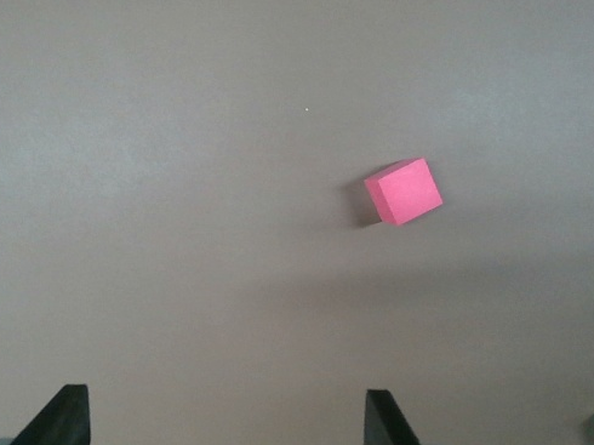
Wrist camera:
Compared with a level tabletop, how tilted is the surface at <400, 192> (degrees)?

1 degree

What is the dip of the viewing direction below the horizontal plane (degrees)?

82 degrees

